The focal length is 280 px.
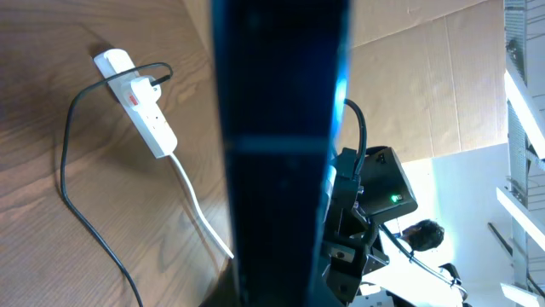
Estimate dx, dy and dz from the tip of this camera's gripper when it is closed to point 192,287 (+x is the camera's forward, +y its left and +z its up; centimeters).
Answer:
(45.0, 16.1, -23.1)

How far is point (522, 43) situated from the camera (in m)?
2.84

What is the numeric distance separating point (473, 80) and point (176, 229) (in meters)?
0.83

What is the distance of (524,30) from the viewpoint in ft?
9.15

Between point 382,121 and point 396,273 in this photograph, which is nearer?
point 396,273

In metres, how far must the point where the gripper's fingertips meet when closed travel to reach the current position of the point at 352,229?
0.19

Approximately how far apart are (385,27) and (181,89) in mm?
553

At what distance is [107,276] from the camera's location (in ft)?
1.28

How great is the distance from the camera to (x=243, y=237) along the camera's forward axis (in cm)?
6.1

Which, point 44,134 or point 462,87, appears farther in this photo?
point 462,87

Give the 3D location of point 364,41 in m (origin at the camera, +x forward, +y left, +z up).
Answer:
(0.757, -0.246, 0.310)

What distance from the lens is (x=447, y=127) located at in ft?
2.67

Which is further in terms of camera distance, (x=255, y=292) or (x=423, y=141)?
(x=423, y=141)

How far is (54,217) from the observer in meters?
0.35

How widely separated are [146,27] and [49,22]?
233 mm

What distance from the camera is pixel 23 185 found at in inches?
12.76

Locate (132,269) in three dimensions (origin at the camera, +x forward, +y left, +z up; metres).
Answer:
(0.430, 0.222, -0.180)

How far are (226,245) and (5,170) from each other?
1.533 ft

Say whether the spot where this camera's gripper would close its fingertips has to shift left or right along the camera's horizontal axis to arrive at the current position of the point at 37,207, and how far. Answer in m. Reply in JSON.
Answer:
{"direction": "left", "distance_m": 0.286}

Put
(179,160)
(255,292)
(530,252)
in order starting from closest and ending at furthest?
(255,292)
(179,160)
(530,252)

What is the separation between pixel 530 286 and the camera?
139.51 inches

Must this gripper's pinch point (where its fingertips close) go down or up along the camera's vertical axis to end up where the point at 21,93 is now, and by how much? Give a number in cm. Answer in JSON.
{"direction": "up", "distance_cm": 11.1}

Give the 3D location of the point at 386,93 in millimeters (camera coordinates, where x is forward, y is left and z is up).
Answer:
(812, -328, 179)

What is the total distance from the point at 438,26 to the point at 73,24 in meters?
0.79

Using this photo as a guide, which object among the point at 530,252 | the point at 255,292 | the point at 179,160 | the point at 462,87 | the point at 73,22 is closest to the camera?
the point at 255,292

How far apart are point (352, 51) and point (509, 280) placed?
4.89 metres

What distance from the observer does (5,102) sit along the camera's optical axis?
32.8 centimetres
